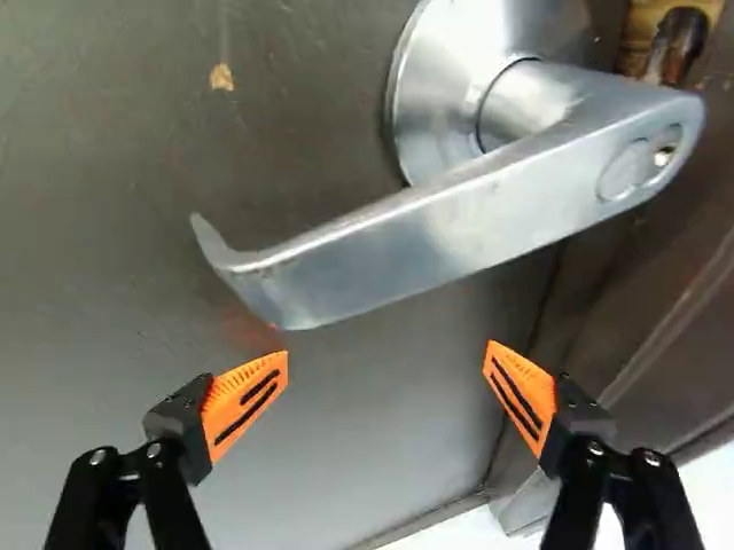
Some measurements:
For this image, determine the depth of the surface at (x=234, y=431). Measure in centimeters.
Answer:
Maybe 13.7 cm.
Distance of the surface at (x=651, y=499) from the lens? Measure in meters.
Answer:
About 0.085 m.
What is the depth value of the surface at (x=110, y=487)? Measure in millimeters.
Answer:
That's 90 mm.
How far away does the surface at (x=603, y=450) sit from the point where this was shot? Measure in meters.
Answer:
Close to 0.102 m.
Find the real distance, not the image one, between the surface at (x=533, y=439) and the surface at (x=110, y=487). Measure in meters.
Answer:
I'd say 0.168 m.
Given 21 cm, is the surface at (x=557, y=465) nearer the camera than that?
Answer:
Yes
